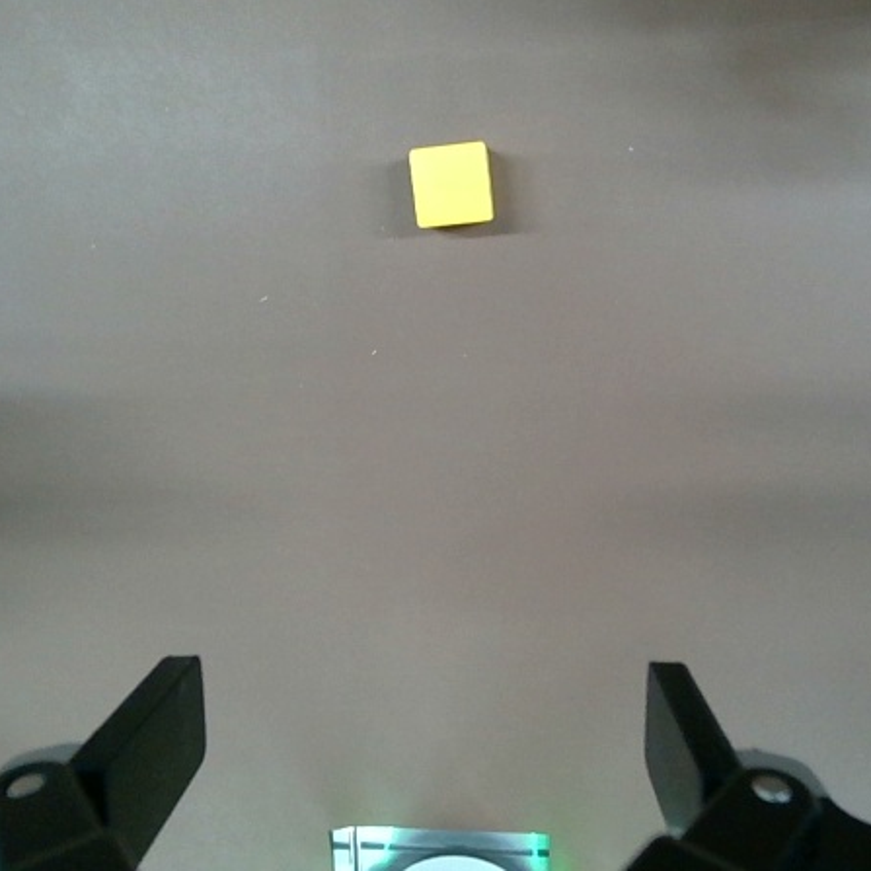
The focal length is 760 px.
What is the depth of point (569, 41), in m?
0.506
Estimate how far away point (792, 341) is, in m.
0.552
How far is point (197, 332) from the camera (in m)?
0.567
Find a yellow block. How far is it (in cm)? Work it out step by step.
Pixel: (453, 170)
Opposite edges: (447, 144), (455, 225)
Size in pixels = sqrt((455 - 447)**2 + (225 - 144)**2) = 81 px
Real size ~ 5.2 cm
Distance from the camera = focal length * real size / size in pixels = 760 * 5.2 / 81 = 48.8 cm
